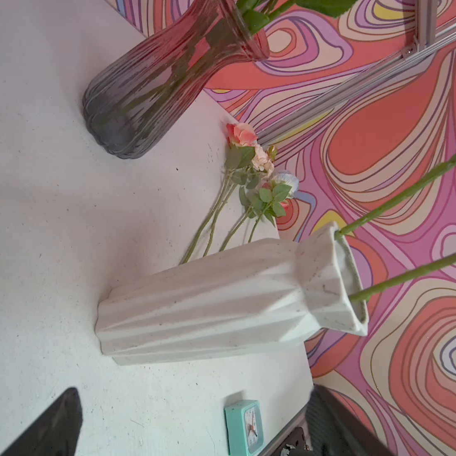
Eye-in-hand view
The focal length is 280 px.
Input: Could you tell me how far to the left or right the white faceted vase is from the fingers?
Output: 40 millimeters to the right to line up with the white faceted vase.
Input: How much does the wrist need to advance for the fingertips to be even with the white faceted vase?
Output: The white faceted vase: 92 millimeters.
